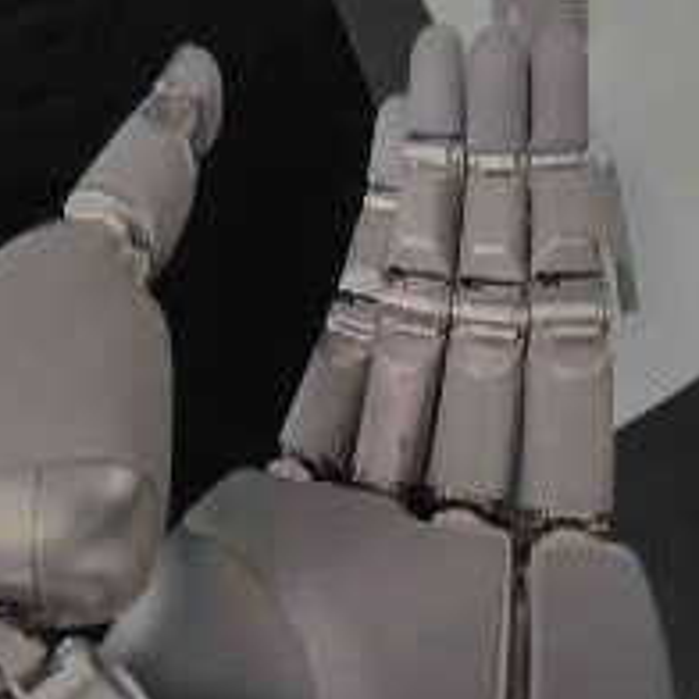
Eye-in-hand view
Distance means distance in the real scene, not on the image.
The spot at (272, 158) and the spot at (187, 1) sit about 478mm from each other.
In this photo, of the spot at (254, 397) and the spot at (169, 44), the one closer to the camera is the spot at (254, 397).
The spot at (679, 98) is at a depth of 142mm.
The camera's distance to the spot at (272, 158) comes out to 909mm.
The spot at (333, 215) has a depth from the camera of 891mm.
The difference in camera distance, the spot at (187, 1) minus the spot at (5, 215), is 255mm.
